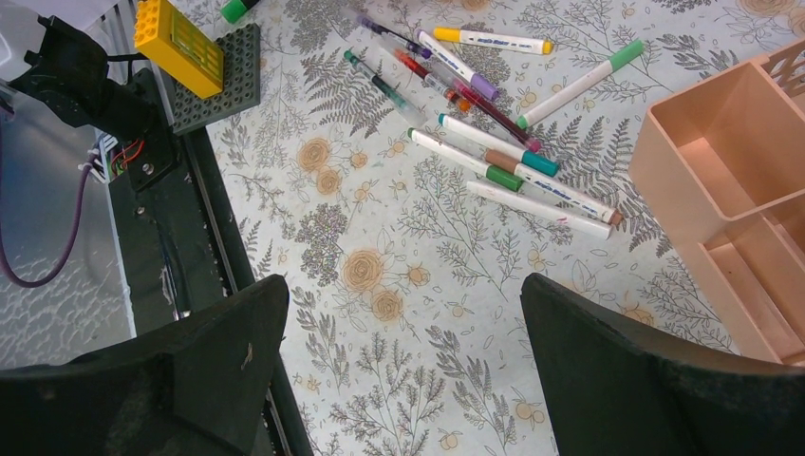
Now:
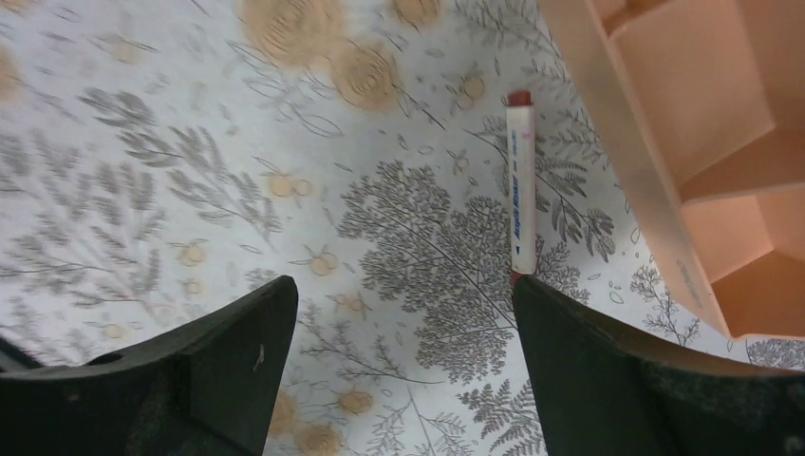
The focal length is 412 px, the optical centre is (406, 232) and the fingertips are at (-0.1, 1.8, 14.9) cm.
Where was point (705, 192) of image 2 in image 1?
out of view
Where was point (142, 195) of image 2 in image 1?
[435, 391]
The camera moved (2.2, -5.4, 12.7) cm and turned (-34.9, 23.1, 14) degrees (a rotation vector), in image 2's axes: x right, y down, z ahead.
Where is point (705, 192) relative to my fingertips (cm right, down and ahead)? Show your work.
In image 1: out of view, so can't triangulate
Depth by eye ≈ 17.6 cm
Right of the camera ≈ 13.0 cm
Down from the camera ≈ -1.7 cm
Offset = (right, down, depth) - fingertips = (13.0, -1.7, 17.6) - (-0.1, 1.8, 14.9) = (13.1, -3.5, 2.7) cm
Between the fingers? no
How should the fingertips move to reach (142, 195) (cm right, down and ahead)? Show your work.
In image 1: (435, 391)
Lens distortion: small
Corrected for the turn = (435, 391) rotated by (34.9, -23.1, -14) degrees = (269, 141)
Parallax in x = 269 - 142 = 127 px
Pixels from centre = 269 - 406 = -137 px
Depth = (focal length * move right - pixels from centre * move ahead) / parallax = (412 * 2.2 - (-137) * 12.7) / 127 = (906.4 - (-1739.9)) / 127 = 2646.3 / 127 = 20.8 cm
Right of the camera = (x - centre x) * depth / focal length = (142 - 406) * 20.8 / 412 = -13.3 cm
Down from the camera = (y - centre y) * depth / focal length = (195 - 232) * 20.8 / 412 = -1.9 cm
Offset = (right, down, depth) - fingertips = (-13.3, -1.9, 20.8) - (-0.1, 1.8, 14.9) = (-13.2, -3.7, 5.9) cm
Between the fingers? no
